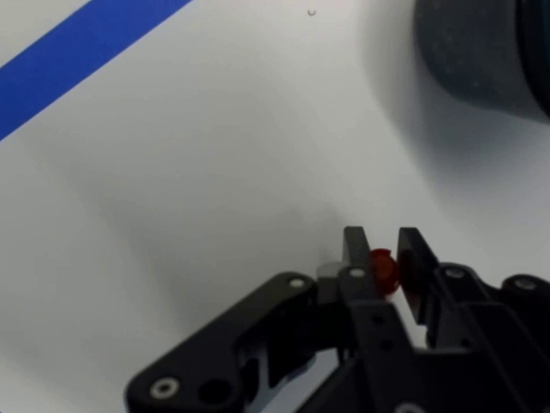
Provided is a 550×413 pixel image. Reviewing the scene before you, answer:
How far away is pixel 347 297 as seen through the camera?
0.111 m

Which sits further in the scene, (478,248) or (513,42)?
(478,248)

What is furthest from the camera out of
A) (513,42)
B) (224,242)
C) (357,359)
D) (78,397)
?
(78,397)

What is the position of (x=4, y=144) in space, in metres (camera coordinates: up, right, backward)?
(0.030, -0.130, -0.212)

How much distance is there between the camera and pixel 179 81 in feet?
0.680

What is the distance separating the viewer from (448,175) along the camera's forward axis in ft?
0.758

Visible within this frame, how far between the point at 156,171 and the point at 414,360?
0.170 metres

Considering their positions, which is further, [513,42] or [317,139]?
[317,139]

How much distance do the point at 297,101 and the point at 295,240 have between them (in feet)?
0.249

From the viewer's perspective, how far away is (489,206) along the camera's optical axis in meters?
0.238

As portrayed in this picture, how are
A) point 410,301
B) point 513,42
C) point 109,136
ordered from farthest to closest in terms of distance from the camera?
point 109,136
point 410,301
point 513,42

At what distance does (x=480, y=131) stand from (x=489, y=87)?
0.072 metres

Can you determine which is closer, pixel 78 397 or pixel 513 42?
pixel 513 42

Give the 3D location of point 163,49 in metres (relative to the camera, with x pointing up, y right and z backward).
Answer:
(0.074, -0.052, -0.203)

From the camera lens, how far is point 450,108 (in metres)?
0.220

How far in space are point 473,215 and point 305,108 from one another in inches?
4.65

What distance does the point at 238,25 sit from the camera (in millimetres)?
201

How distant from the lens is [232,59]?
20.6cm

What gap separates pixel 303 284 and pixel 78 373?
197mm

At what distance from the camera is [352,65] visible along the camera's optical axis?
21.0 centimetres

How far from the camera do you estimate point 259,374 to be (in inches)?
4.04

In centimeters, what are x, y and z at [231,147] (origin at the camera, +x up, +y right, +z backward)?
(3.1, -2.2, -21.8)
